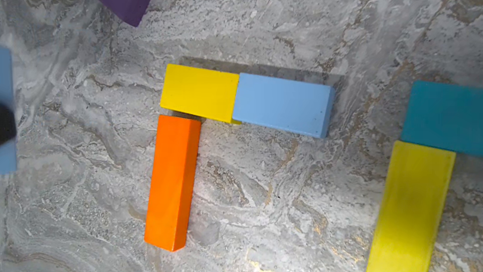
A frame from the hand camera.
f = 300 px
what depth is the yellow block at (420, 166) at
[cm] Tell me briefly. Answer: Close to 15.5 centimeters.
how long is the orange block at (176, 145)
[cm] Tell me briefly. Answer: About 8.8 centimeters, I think.
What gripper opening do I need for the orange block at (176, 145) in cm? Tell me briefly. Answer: 3.2 centimeters
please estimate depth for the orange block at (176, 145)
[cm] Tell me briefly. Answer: About 21.6 centimeters from the camera.
